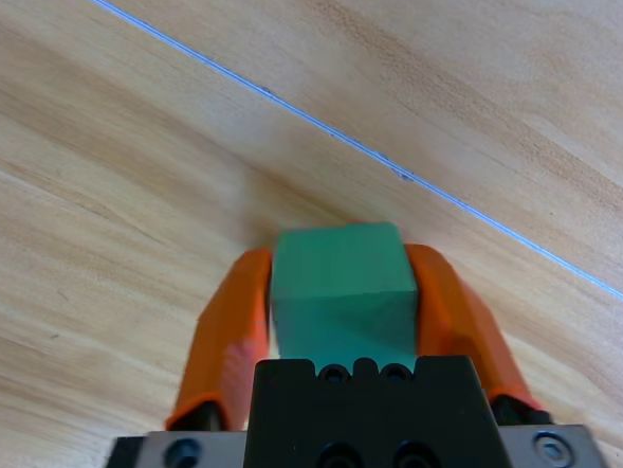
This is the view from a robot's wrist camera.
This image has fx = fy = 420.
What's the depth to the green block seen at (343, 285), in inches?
around 4.7 in
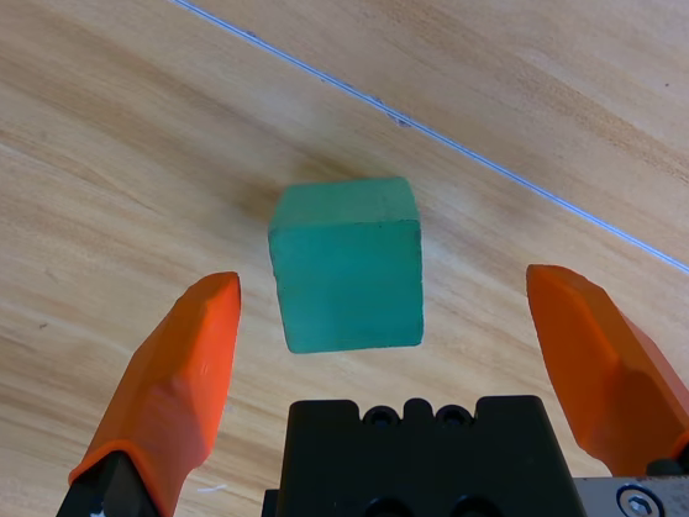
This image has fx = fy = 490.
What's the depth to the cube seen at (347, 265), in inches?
around 5.2 in
